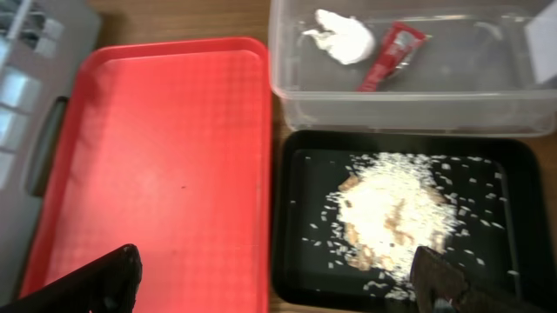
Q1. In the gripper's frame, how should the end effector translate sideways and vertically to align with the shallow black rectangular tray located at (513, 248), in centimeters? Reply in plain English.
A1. The sideways and vertical offset from the gripper's axis to the shallow black rectangular tray located at (513, 248) is 25.5 centimeters right and 14.4 centimeters down.

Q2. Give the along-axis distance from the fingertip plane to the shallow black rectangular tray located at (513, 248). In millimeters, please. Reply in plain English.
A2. Depth-wise, along the approach, the shallow black rectangular tray located at (513, 248) lies in front of the fingers by 163 millimeters.

